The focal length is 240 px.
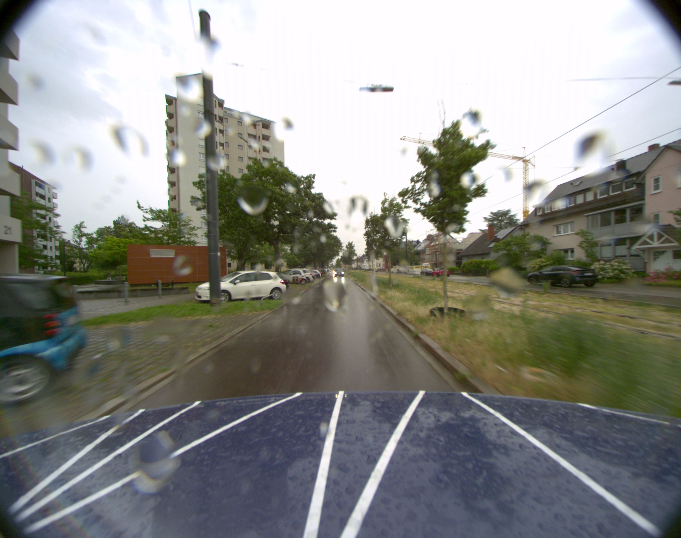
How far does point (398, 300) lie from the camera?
31.8 feet

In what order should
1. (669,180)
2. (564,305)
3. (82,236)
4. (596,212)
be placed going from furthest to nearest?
1. (82,236)
2. (596,212)
3. (669,180)
4. (564,305)

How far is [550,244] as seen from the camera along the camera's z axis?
26890 millimetres

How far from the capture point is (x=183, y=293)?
48.0ft

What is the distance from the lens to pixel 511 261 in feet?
102

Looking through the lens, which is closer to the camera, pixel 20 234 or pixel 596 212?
pixel 20 234

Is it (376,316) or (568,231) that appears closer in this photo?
(376,316)

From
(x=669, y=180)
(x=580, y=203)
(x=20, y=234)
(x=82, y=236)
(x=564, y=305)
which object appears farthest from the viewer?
(x=82, y=236)

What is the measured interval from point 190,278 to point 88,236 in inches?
3499

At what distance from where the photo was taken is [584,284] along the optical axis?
1552cm

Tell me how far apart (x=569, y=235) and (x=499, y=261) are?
6.86m

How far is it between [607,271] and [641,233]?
4.82 metres

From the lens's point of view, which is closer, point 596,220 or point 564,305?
point 564,305

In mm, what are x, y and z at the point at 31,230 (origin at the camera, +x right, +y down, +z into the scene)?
(-24691, -3292, 19001)

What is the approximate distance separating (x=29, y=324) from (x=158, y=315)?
5562 mm

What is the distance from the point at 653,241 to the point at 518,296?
47.8ft

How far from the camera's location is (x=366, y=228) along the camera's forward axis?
2001 cm

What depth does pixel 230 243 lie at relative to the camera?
2513cm

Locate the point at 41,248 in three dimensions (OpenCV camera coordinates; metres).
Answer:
(-27.54, -2.12, 21.93)

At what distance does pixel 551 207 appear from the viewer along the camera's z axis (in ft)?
94.5

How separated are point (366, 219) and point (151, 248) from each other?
18.8 meters

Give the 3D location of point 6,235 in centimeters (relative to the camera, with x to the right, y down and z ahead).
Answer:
(-1772, -189, 1262)

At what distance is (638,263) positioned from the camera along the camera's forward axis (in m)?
19.2
